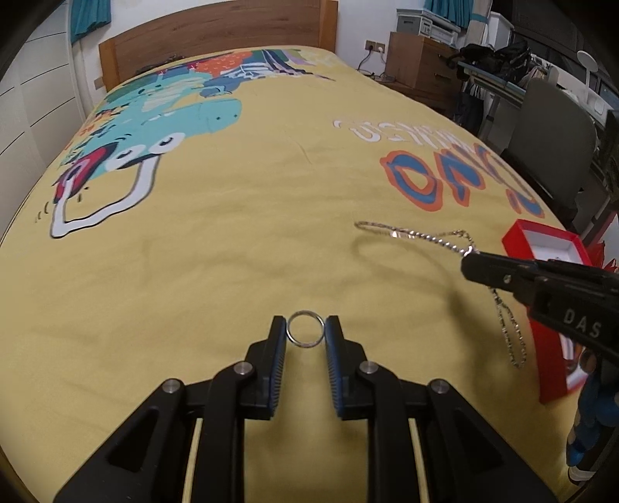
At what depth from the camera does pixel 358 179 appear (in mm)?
250

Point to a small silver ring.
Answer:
(305,313)

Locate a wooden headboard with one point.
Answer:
[216,43]

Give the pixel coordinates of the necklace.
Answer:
[426, 237]

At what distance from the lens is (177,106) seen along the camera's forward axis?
482 mm

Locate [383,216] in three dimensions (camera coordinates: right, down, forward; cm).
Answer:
(7.4, -4.3, 21.8)

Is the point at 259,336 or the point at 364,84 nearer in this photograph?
the point at 259,336

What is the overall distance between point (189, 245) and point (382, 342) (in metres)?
0.174

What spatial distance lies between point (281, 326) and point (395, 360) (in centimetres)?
8.9

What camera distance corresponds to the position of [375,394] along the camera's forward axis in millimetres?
63

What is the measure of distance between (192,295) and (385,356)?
0.146 meters

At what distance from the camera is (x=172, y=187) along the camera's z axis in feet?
0.782

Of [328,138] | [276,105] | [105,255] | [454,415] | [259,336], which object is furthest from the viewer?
[276,105]

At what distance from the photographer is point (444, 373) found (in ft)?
0.444

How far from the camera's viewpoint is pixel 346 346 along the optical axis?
0.091m

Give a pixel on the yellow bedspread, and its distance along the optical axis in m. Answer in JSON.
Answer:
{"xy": [192, 278], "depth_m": 0.174}

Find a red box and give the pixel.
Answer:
(541, 228)

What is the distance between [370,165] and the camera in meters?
0.271

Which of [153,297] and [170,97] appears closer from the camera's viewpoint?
[153,297]

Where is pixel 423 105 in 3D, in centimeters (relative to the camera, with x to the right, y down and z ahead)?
(39.1, -52.1, 59.8)

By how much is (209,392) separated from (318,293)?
118 mm

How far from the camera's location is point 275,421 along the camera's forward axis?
0.396 feet
